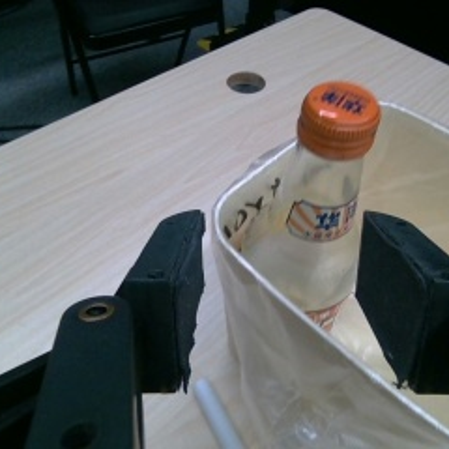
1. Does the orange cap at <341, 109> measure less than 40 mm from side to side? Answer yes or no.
Yes.
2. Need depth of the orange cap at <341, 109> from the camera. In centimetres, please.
14.3
